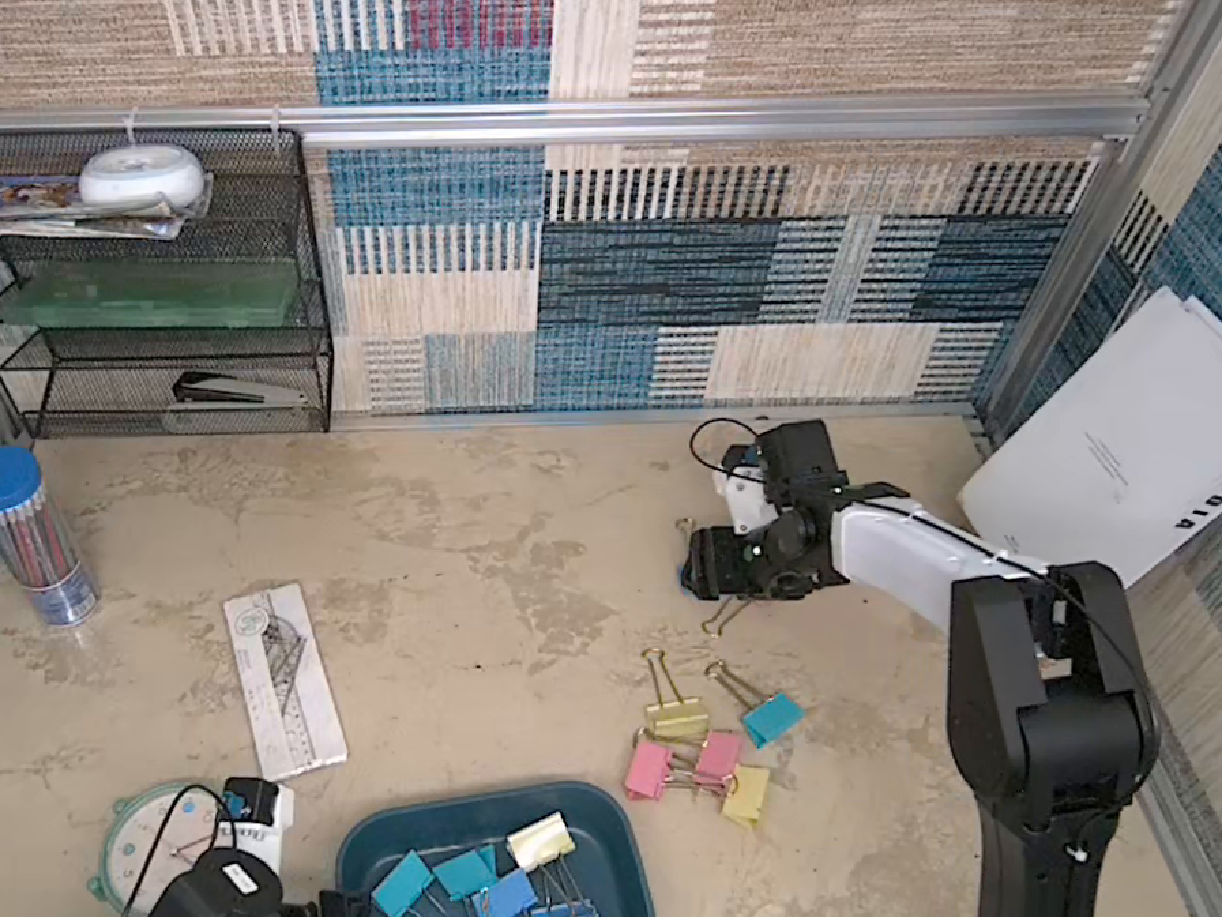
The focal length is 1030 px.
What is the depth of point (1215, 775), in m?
0.927
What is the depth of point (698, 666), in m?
1.018
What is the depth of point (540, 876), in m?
0.876
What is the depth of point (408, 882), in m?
0.868
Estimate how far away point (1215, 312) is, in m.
0.895
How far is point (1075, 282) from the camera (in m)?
1.100
